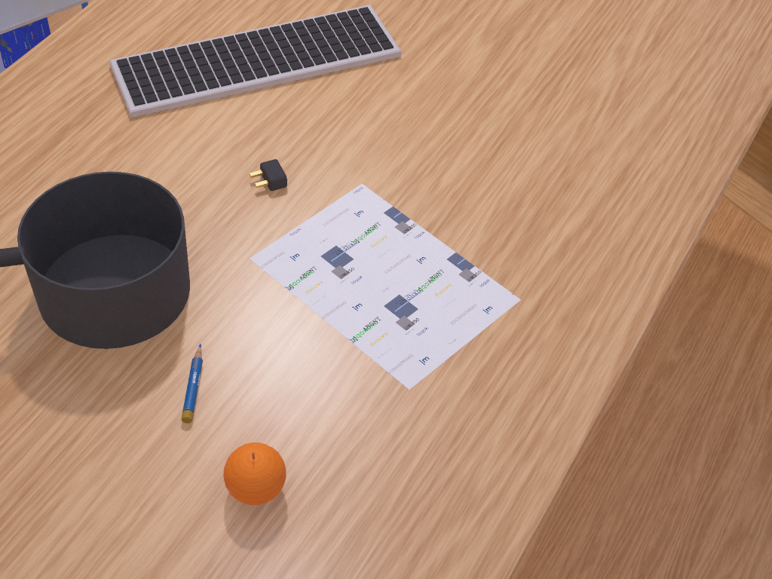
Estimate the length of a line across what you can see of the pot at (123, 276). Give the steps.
Real size ≈ 22.8 cm
Edges: (51, 188), (165, 328)
Apparent size = √((165 - 51)² + (328 - 188)²) = 181 px
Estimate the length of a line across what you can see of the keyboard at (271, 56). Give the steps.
Real size ≈ 43.1 cm
Edges: (119, 89), (387, 32)
Apparent size = √((387 - 119)² + (89 - 32)²) = 274 px
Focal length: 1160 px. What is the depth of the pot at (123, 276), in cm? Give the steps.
Distance from the camera = focal length · real size / apparent size = 1160 · 22.8 / 181 = 146.1 cm
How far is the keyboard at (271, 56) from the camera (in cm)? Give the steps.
Distance from the camera = focal length · real size / apparent size = 1160 · 43.1 / 274 = 182.5 cm
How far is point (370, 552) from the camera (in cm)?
127.3
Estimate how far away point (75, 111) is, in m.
1.729
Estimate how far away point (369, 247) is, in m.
1.571
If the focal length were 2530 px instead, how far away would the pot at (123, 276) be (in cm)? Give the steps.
Distance from the camera = focal length · real size / apparent size = 2530 · 22.8 / 181 = 318.7 cm
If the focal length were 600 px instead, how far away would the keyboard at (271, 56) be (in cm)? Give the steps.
Distance from the camera = focal length · real size / apparent size = 600 · 43.1 / 274 = 94.4 cm
